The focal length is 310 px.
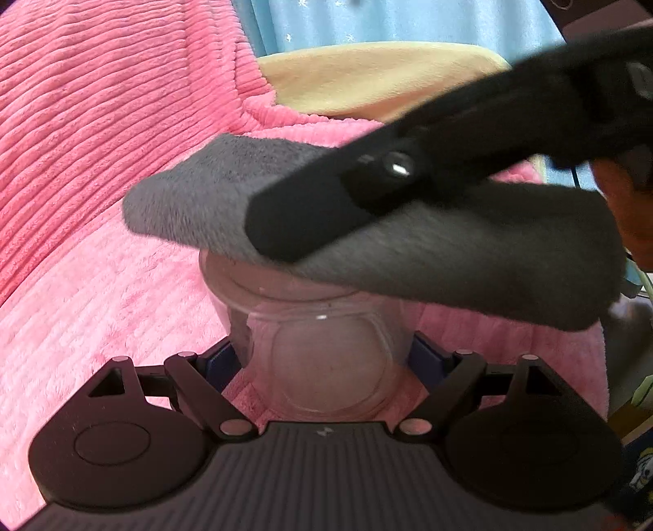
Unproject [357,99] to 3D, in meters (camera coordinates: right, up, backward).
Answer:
(0.046, 0.283, -0.451)

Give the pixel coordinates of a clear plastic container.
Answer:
(326, 351)

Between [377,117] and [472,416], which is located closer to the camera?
[472,416]

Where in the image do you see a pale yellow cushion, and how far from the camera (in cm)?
(367, 77), 42.5 cm

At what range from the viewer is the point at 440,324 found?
161 millimetres

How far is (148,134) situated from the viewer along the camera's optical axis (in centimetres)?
37.3

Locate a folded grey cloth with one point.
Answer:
(469, 261)

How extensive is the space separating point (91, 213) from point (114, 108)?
0.515 feet

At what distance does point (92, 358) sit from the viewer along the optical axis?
0.158 metres

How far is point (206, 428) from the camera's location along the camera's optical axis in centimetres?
6.1

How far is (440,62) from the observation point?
0.349 m

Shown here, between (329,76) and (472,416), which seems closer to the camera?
(472,416)

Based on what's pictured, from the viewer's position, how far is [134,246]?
262 mm

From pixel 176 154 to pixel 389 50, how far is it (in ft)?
1.249

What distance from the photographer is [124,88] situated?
30.9 centimetres

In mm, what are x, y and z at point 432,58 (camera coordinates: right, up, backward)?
(152, 313, -352)

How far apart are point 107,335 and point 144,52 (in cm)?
41.6

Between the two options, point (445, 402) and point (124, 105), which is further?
point (124, 105)

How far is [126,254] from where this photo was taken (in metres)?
0.252

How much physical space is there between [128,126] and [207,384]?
44.4cm

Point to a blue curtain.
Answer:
[408, 24]
